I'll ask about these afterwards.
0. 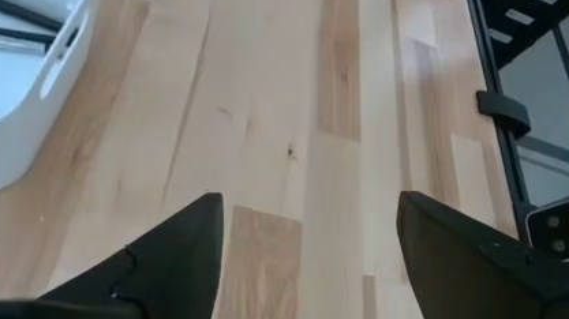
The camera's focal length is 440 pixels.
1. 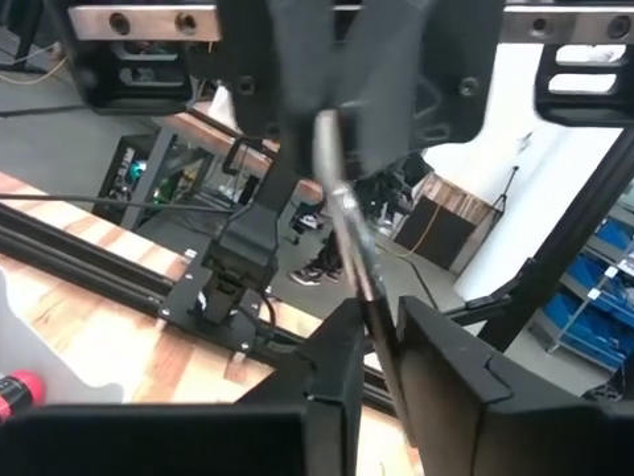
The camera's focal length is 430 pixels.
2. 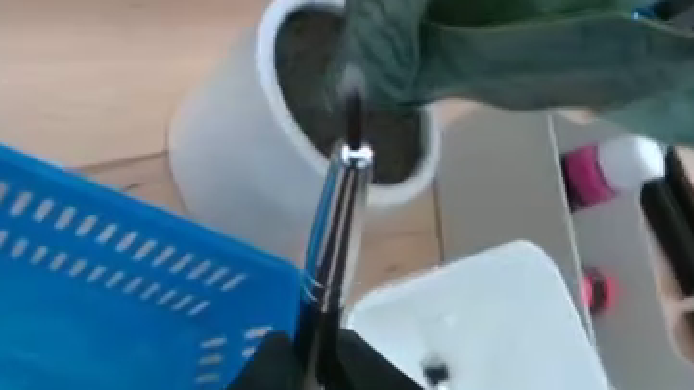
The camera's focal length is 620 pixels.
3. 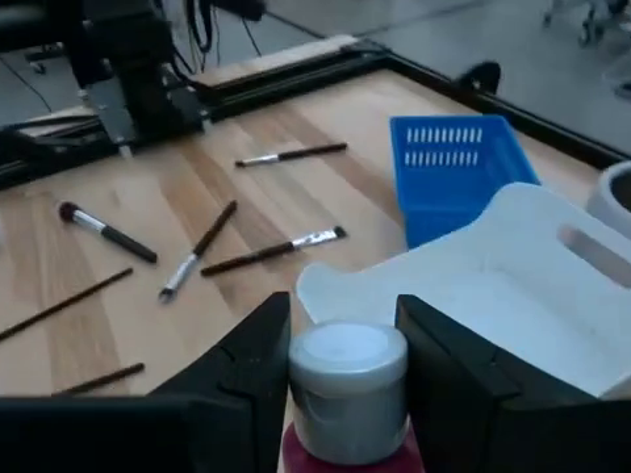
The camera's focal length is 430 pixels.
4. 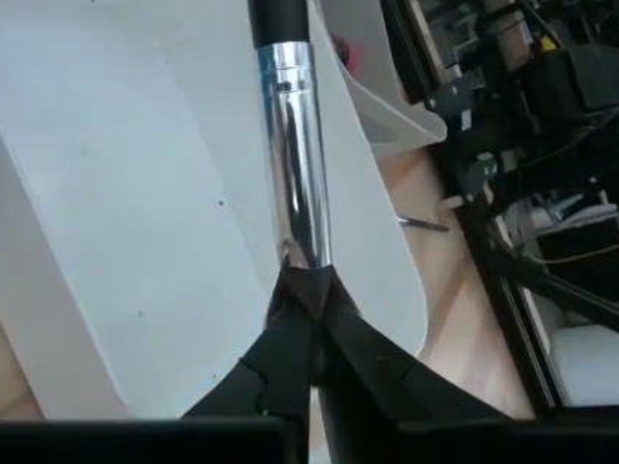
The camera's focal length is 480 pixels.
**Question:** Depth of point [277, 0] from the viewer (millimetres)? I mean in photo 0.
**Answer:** 378

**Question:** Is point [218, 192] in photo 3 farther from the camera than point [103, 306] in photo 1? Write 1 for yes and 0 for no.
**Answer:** 0

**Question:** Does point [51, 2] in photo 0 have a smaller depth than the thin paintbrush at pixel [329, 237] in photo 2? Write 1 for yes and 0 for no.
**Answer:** 0

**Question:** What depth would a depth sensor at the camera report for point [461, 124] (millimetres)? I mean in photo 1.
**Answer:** 117

